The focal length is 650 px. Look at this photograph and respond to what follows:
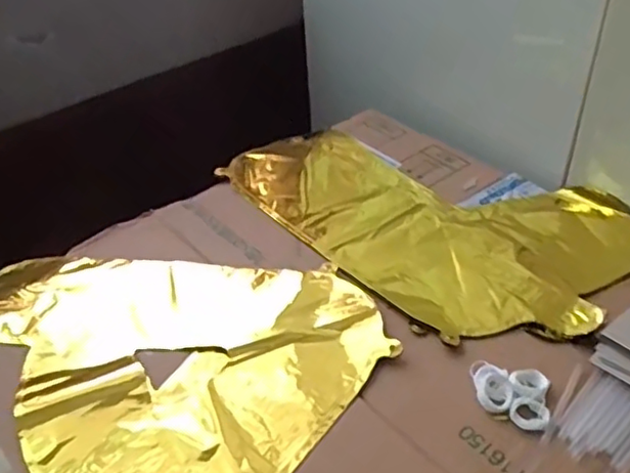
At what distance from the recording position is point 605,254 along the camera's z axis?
0.599m

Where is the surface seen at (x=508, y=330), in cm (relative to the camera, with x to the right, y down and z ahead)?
(15.8, 7.6, 53.4)

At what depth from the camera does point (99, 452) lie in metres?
0.466

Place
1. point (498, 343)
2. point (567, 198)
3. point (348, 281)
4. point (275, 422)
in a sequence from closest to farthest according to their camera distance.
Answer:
point (275, 422)
point (498, 343)
point (348, 281)
point (567, 198)

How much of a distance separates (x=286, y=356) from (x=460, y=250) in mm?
200

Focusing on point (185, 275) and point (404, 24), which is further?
point (404, 24)

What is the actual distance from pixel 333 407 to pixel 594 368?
7.99 inches

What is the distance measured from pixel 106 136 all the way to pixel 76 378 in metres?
0.630

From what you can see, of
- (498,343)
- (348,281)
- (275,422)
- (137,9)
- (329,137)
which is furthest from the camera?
(137,9)

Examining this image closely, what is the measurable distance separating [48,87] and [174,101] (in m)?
0.204

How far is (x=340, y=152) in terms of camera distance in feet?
2.532

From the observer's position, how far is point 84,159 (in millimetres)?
1049

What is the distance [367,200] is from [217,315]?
219mm

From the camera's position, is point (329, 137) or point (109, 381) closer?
point (109, 381)

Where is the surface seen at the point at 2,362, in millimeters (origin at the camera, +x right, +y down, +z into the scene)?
(-263, 106, 543)

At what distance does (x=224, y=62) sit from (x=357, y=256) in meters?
0.671

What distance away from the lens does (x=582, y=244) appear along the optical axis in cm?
61.5

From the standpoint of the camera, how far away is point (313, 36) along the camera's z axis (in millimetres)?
1013

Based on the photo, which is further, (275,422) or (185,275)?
(185,275)

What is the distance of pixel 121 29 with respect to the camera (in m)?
1.077

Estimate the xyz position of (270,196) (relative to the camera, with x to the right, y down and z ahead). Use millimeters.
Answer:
(-48, -43, 697)

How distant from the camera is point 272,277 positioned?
58.3 centimetres

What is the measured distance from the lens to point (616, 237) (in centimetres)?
61.9
